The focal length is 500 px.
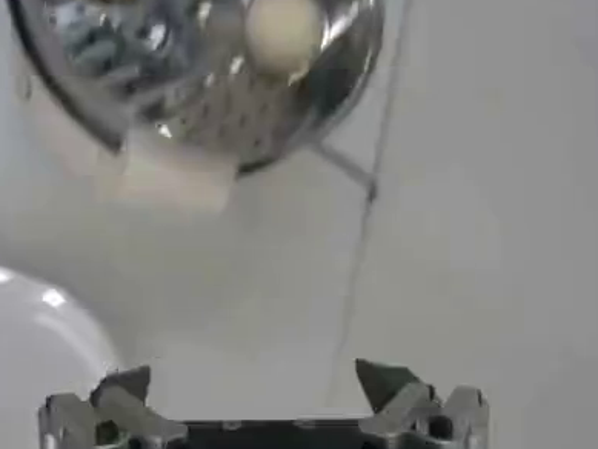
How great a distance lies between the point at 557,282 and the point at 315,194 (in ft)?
1.49

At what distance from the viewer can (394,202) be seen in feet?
2.33

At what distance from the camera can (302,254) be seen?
621mm

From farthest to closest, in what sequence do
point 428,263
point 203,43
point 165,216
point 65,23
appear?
point 428,263 > point 165,216 > point 203,43 > point 65,23

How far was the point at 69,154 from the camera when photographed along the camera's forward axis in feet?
1.57

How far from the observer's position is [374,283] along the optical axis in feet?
2.20

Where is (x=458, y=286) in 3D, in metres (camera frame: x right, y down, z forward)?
(0.224, 0.090, 0.744)

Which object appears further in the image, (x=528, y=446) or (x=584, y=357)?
(x=584, y=357)

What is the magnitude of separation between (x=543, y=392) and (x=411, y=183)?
380 millimetres

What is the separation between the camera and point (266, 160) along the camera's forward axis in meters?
0.39

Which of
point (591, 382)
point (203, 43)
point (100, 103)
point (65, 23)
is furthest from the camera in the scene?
point (591, 382)

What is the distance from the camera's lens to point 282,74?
464 mm

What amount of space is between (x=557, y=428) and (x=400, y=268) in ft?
1.21

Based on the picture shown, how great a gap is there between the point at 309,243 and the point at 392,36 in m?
0.34

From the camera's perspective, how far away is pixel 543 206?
0.86 metres

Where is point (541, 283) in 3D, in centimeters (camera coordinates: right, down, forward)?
(37.3, 9.4, 82.7)

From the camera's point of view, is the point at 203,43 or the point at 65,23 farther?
the point at 203,43

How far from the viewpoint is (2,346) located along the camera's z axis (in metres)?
0.43

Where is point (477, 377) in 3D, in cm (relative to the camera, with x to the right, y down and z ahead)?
(24.8, 21.6, 73.1)

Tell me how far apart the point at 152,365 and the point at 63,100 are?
28.4 centimetres

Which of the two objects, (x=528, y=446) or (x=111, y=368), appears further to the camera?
(x=528, y=446)

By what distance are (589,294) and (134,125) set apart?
0.82 meters

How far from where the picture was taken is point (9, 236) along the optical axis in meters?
0.45
